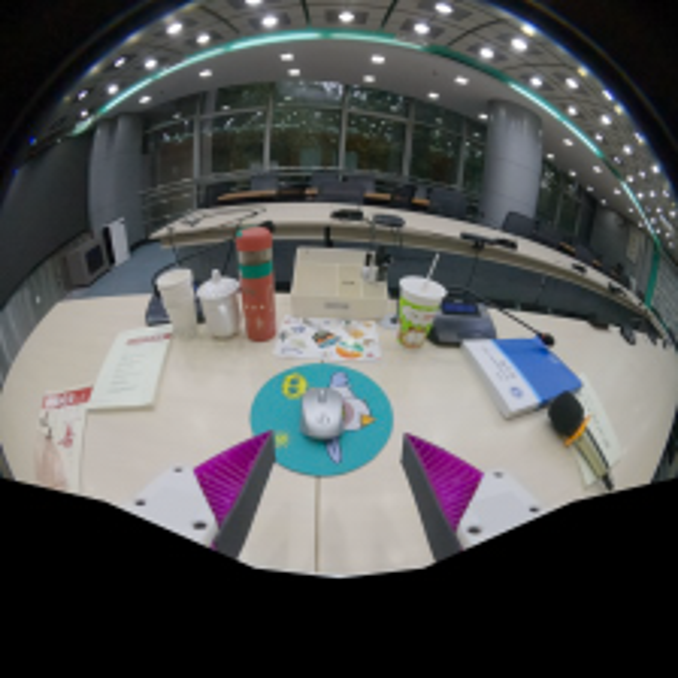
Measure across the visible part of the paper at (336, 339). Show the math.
True size ≈ 21.1 cm
Edge pixels: (276, 336), (376, 342)
Size in pixels = √((376 - 276)² + (342 - 336)²) = 100 px
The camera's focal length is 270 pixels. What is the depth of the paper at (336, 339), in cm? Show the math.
Depth = focal length × true size / size in pixels = 270 × 21.1 / 100 = 57.0 cm
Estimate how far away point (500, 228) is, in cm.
311.9
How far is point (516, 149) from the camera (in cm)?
236.1
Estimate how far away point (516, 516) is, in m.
0.06
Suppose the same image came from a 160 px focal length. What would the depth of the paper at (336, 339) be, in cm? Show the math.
Depth = focal length × true size / size in pixels = 160 × 21.1 / 100 = 33.8 cm
